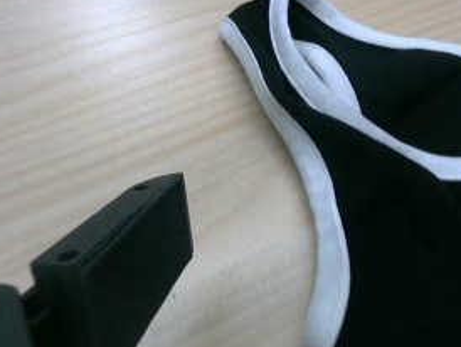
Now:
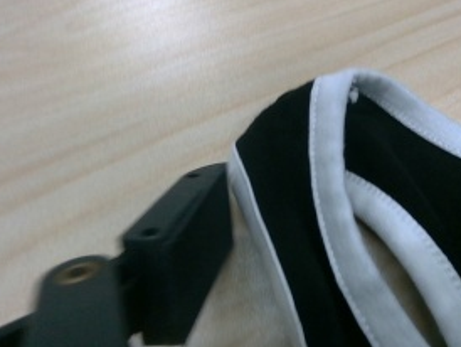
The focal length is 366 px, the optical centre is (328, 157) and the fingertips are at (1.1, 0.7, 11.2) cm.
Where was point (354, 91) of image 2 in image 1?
out of view
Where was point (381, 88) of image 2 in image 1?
[314, 1]
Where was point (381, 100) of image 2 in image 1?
[315, 10]
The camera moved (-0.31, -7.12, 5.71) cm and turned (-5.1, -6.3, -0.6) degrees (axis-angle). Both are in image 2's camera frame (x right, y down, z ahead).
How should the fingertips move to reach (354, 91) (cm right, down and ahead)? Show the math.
Same point in image 1: out of view, so can't triangulate
Depth ≈ 11.0 cm
Right of the camera = (x - centre x) · depth / focal length = (354 - 328) · 11.0 / 366 = 0.8 cm
Down from the camera = (y - centre y) · depth / focal length = (91 - 157) · 11.0 / 366 = -2.0 cm
From the fingertips = (right, down, depth) - fingertips = (0.8, -2.0, 11.0) - (1.1, 0.7, 11.2) = (-0.3, -2.7, -0.2) cm
Between the fingers? no
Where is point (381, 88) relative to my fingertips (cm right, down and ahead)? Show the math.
Same point in image 1: (314, 1)
Lens distortion: small
Without the rotation = (314, 1) rotated by (5.1, 6.3, 0.6) degrees = (356, -39)
Disparity in y = -39 - 88 = -127 px
Pixels from centre = -39 - 157 = -196 px
Depth = (focal length · move down - pixels from centre · move ahead) / disparity = (366 · (-7.12) - (-196) · 5.71) / (-127) = (-2605.92 - (-1119.16)) / (-127) = -1486.76 / (-127) = 11.7 cm
Right of the camera = (x - centre x) · depth / focal length = (381 - 328) · 11.7 / 366 = 1.7 cm
Down from the camera = (y - centre y) · depth / focal length = (88 - 157) · 11.7 / 366 = -2.2 cm
From the fingertips = (right, down, depth) - fingertips = (1.7, -2.2, 11.7) - (1.1, 0.7, 11.2) = (0.6, -2.9, 0.5) cm
Between the fingers? no
